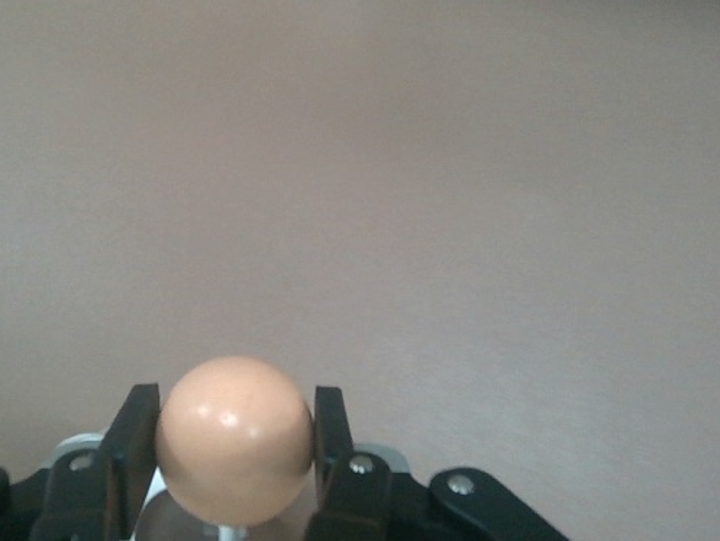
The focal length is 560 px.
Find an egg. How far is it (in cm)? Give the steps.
Position in the image: (233, 434)
Edges: (233, 357), (233, 525)
Size in the image = 525 - 357 = 168 px
Physical size ≈ 4.2 cm
Distance from the camera = focal length × physical size / size in the image = 560 × 4.2 / 168 = 14.0 cm
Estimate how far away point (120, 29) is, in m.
0.432
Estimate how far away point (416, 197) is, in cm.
33.7
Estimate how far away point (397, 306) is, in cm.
31.3
